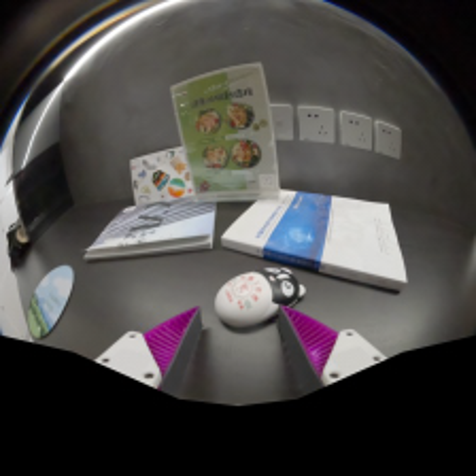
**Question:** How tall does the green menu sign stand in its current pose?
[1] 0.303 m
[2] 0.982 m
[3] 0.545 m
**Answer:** 1

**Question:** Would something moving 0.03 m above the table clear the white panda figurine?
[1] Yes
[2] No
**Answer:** 2

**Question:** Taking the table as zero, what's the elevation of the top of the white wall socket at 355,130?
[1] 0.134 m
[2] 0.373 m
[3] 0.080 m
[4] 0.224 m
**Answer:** 4

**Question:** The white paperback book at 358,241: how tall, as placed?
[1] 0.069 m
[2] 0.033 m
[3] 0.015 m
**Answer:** 2

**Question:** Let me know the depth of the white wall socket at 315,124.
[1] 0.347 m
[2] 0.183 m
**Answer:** 1

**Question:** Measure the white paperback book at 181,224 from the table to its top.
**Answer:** 0.025 m

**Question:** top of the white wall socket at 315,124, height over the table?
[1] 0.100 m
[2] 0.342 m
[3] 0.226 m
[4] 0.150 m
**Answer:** 3

